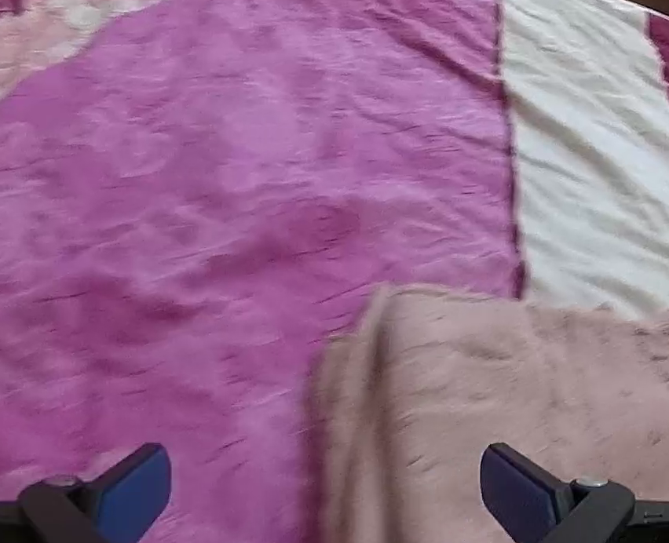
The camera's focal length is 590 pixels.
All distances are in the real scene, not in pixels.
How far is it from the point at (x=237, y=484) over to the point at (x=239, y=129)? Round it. 28 cm
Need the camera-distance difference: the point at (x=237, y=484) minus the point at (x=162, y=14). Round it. -37 cm
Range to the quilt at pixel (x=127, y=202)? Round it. 35 cm
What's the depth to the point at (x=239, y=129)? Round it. 43 cm
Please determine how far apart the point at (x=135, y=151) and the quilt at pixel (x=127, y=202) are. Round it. 6 cm
